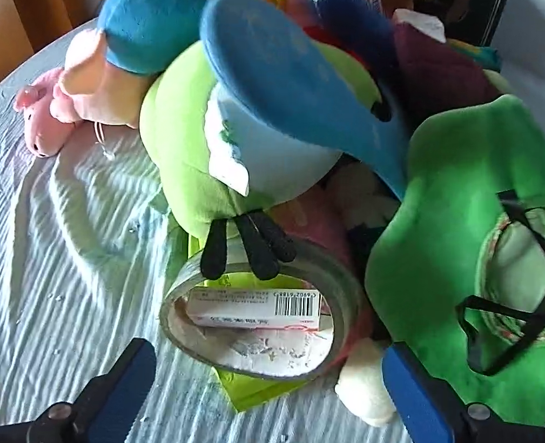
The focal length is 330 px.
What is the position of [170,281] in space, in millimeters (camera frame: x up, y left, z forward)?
(-42, 73, 228)

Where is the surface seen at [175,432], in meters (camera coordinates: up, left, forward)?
(-0.129, 0.060, 0.170)

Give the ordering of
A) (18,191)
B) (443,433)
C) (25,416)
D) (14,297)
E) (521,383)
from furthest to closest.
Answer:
(18,191), (14,297), (25,416), (521,383), (443,433)

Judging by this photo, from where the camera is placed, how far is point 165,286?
22.5 centimetres

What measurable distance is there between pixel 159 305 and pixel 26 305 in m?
0.123

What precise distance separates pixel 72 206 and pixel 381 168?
0.848 feet

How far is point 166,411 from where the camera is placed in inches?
6.97

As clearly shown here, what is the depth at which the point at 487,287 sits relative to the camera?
0.473 feet

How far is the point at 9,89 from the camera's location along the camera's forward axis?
411mm

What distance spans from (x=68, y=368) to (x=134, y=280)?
0.274ft

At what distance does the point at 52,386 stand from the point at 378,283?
231 mm

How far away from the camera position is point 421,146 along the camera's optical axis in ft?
0.547

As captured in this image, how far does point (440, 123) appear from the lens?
0.160 meters

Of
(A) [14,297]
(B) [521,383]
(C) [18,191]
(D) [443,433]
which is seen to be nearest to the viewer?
(D) [443,433]

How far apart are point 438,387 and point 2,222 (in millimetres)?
371

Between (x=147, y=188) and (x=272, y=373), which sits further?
(x=147, y=188)

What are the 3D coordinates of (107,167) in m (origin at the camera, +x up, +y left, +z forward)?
(0.054, 0.157, 0.290)

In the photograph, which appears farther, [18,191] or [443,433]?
[18,191]

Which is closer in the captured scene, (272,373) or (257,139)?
(257,139)

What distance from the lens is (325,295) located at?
0.160m

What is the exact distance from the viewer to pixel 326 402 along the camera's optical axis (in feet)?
0.600

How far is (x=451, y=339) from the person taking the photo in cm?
15.4

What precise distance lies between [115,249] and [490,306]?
0.257 metres
